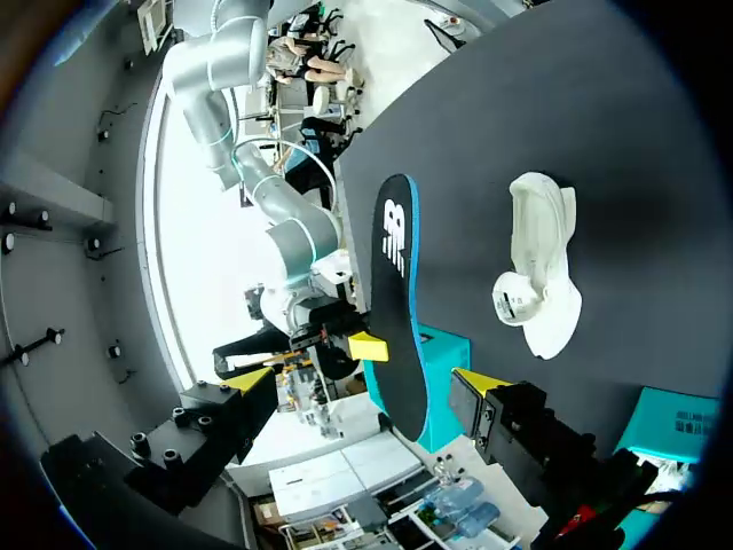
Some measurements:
<question>For this photo, is the spot at pixel column 207, row 237 or the spot at pixel column 501, row 399 closer to the camera? Tell me briefly.</question>
<answer>The spot at pixel column 501, row 399 sits closer.</answer>
<question>Checking: how far is the spot at pixel column 242, row 405 from the spot at pixel column 501, row 399? [m] Tell me briefly.</question>
<answer>Best guess: 0.09 m.</answer>
<question>Which object, the spot at pixel column 316, row 322 or the spot at pixel column 314, row 452, has more distance to the camera? Tell me briefly.</question>
<answer>It's the spot at pixel column 314, row 452.</answer>
<question>how far away is the spot at pixel column 304, row 481 from the spot at pixel column 316, row 322
[m] Tell me briefly.</question>
<answer>Close to 3.20 m.</answer>
<question>Distance to the spot at pixel column 328, row 464 exceeds distance to the spot at pixel column 242, row 405 by how much? [m] Tell me briefly.</question>
<answer>Around 2.42 m, I think.</answer>
